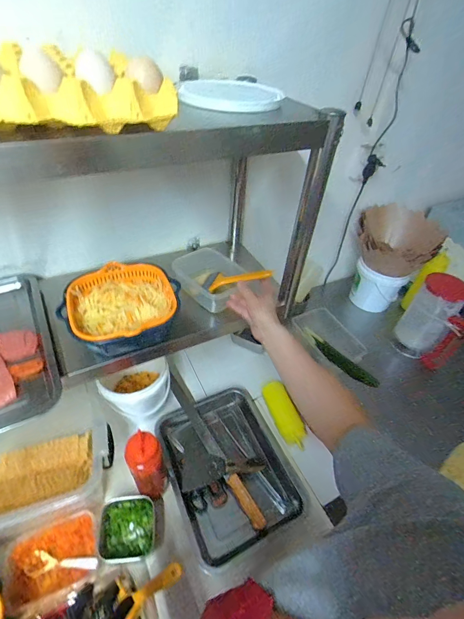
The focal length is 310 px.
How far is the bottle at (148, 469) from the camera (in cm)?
62.4
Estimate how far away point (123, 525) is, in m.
0.60
